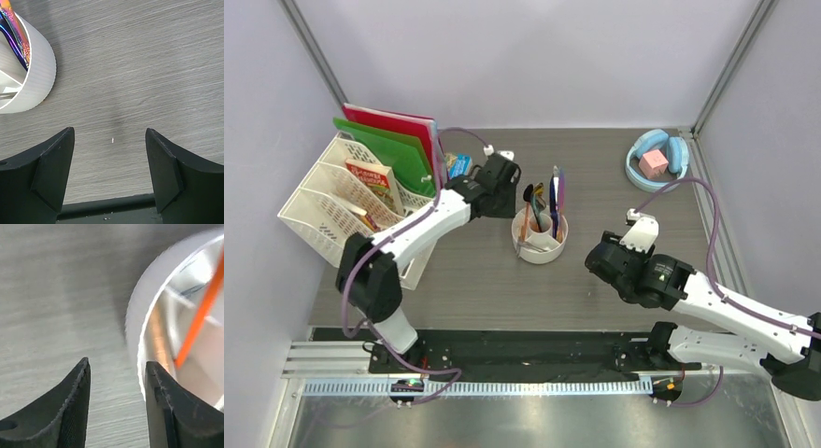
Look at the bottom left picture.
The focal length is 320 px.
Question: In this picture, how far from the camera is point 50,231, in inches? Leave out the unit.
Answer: 9.6

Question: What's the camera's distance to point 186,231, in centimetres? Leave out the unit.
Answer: 25.2

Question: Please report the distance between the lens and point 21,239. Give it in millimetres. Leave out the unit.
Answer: 245

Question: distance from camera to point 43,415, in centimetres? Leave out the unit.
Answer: 8.6

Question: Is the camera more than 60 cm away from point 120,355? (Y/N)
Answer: N

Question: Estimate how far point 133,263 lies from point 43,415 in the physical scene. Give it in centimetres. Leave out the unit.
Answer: 19.2

